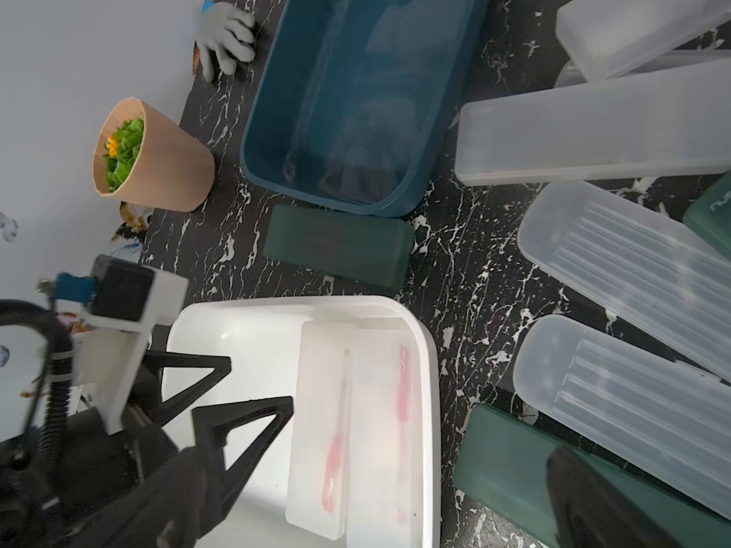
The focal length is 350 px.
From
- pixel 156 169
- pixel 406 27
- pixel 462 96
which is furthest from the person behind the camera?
pixel 156 169

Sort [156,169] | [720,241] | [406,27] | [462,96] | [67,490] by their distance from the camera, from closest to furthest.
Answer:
[67,490]
[720,241]
[462,96]
[406,27]
[156,169]

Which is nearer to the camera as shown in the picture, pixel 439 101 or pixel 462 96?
pixel 439 101

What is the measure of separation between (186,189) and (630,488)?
1.918 ft

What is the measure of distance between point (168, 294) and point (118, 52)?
584 millimetres

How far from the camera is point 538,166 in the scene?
282mm

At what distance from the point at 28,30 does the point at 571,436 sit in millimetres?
805

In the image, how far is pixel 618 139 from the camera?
255mm

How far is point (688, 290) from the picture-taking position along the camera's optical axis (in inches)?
9.87

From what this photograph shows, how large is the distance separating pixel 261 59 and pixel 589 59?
47.5 cm

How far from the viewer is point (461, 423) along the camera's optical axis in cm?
32.6

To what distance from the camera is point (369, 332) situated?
1.192 feet

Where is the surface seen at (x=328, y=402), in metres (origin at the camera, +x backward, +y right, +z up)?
(-0.375, -0.039, -0.127)

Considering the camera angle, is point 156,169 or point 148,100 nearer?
point 156,169

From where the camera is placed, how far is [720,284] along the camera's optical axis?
241mm

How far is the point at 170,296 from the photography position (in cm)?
21.1

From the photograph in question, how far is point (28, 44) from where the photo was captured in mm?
499

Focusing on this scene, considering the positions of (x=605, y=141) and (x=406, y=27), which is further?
(x=406, y=27)

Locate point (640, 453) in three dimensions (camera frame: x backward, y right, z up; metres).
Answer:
(-0.249, 0.200, -0.121)

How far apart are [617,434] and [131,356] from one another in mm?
332

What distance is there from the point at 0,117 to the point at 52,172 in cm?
8.4

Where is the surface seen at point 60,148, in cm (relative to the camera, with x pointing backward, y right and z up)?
(-55.5, -47.5, 18.4)

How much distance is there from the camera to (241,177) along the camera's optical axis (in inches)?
21.25
